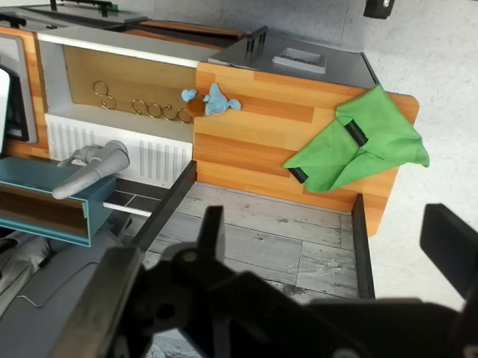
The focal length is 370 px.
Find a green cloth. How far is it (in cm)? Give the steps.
Location: (379, 141)
Edge pixels: (299, 181), (409, 122)
Size in the image = sqrt((409 - 299)^2 + (181 - 122)^2) = 125 px
True size: about 21.5 cm
Distance = focal length * true size / size in the image = 370 * 21.5 / 125 = 63.6 cm
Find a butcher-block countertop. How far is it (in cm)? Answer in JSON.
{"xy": [255, 136], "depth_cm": 70.6}
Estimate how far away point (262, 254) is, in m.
0.592
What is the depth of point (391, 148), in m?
0.624
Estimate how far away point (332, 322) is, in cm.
8.5
